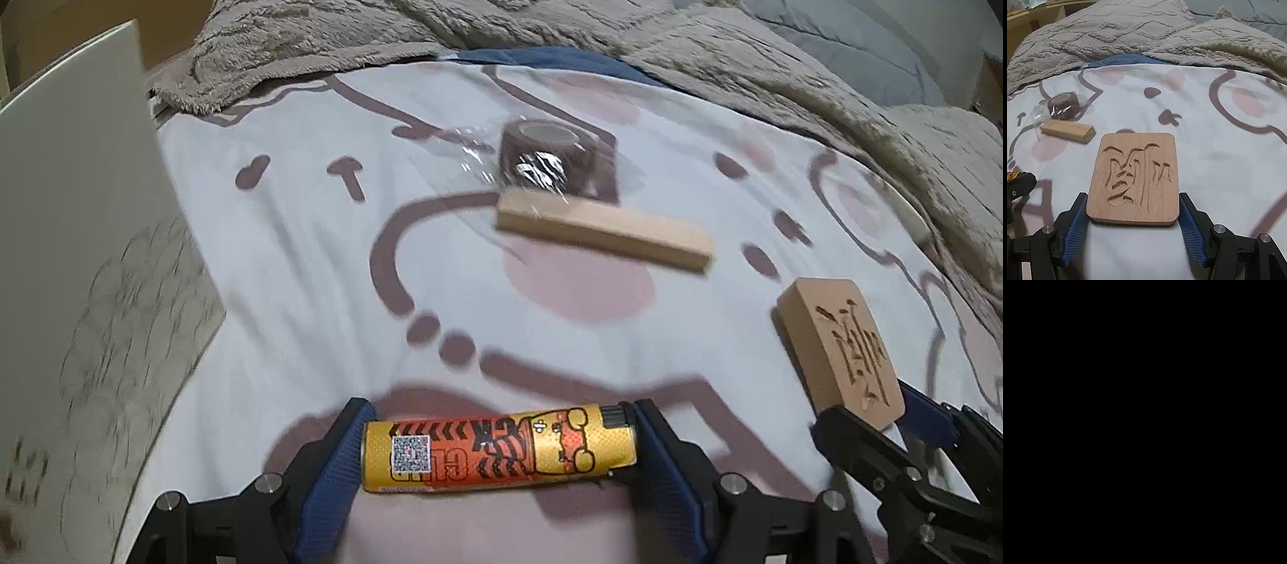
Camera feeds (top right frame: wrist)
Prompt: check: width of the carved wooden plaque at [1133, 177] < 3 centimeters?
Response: No.

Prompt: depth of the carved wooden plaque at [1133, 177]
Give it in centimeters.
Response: 11.7 centimeters.

